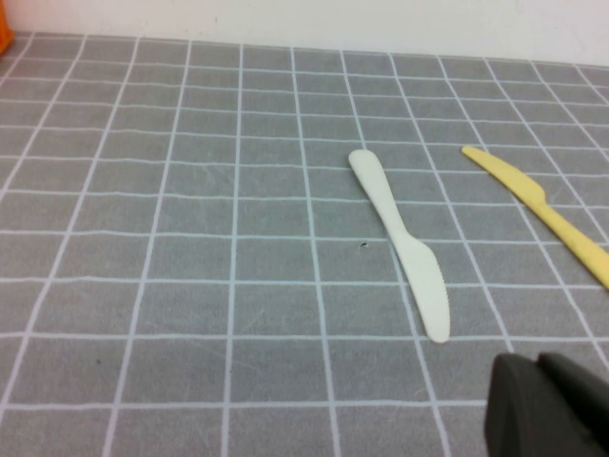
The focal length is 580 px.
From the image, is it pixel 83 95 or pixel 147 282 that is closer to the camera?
pixel 147 282

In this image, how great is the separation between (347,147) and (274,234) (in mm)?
119

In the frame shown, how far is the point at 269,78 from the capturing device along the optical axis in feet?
1.687

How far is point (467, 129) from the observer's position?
0.478m

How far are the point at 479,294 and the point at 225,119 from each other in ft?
0.782

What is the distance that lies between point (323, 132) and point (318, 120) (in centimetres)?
1.8

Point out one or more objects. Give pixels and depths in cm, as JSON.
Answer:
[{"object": "yellow knife", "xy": [542, 214], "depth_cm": 39.8}, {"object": "white knife", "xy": [400, 244], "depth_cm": 36.3}]

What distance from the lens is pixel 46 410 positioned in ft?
0.856

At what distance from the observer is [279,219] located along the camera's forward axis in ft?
1.227

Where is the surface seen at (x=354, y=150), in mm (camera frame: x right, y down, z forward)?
(39, -68, 433)

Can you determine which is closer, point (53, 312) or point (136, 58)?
point (53, 312)

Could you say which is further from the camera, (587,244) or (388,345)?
(587,244)

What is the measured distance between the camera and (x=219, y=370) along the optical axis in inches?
11.23

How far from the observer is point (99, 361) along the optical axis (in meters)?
0.282

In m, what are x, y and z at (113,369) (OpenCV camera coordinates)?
(-0.091, 0.062, 0.280)

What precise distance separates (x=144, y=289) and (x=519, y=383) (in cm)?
25.2

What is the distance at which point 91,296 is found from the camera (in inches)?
12.27

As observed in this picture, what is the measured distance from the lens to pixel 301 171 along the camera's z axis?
0.415 m
